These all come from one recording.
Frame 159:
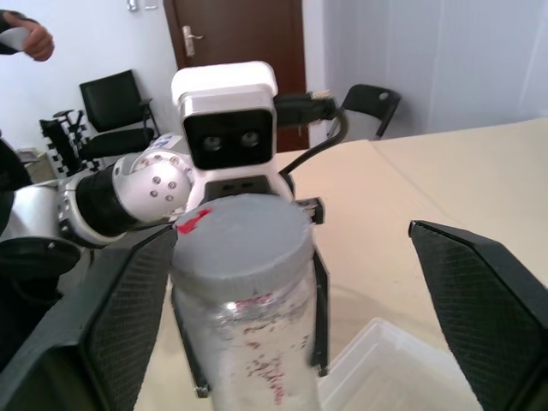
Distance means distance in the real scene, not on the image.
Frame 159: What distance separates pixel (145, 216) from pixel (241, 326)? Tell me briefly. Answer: About 7.0 inches apart.
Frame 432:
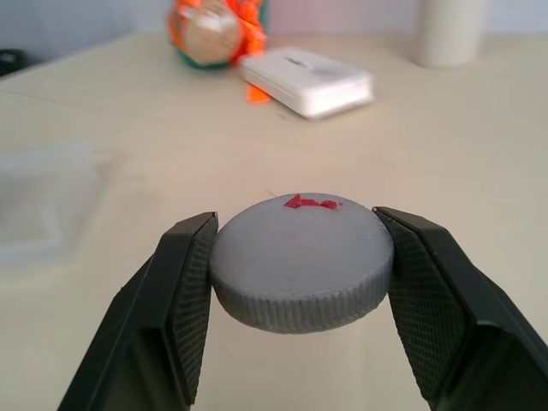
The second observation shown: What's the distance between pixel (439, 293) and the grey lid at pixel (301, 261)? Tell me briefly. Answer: roughly 1.2 inches
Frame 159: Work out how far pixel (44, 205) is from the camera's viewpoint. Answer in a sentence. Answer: I'd say 10.3 inches.
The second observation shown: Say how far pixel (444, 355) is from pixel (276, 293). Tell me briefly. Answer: Just about 1.3 inches.
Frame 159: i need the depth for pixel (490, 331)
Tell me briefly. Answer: 2.7 inches, roughly.
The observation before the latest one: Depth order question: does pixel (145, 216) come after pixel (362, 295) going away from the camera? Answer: No
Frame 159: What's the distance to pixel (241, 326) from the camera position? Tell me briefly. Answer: Roughly 3.9 inches from the viewpoint.
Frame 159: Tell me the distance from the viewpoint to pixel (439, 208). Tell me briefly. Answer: 17.7 inches, roughly.
